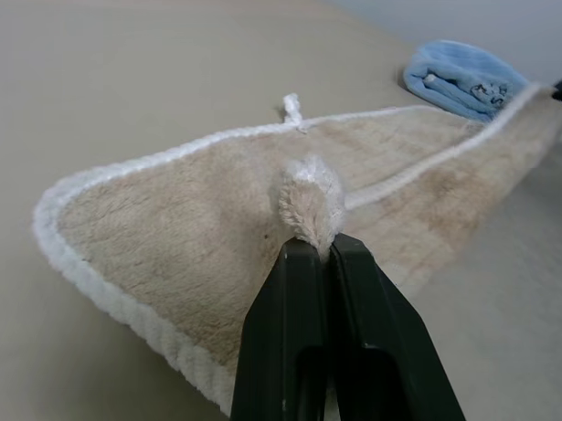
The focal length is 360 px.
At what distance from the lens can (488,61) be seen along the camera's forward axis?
0.54 meters

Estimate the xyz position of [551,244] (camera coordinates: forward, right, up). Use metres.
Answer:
(0.302, 0.229, -0.029)

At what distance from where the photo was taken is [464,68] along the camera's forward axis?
0.55 meters

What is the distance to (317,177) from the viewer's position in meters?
0.10

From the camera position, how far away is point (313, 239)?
85 mm

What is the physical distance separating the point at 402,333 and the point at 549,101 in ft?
1.28

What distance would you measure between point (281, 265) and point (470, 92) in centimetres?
51.9

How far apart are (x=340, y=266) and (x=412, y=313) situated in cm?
1.6

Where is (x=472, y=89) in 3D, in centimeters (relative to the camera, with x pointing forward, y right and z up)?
(48.6, 26.0, 16.5)

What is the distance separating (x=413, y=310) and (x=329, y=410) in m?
0.03

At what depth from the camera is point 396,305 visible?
67mm

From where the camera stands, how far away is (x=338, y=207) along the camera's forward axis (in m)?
0.09

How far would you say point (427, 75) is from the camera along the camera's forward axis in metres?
0.52

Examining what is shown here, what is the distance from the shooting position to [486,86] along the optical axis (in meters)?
0.48

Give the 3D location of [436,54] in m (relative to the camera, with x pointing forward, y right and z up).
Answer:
(0.562, 0.243, 0.245)

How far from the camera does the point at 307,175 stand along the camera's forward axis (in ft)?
0.31

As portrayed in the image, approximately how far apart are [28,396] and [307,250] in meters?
0.11
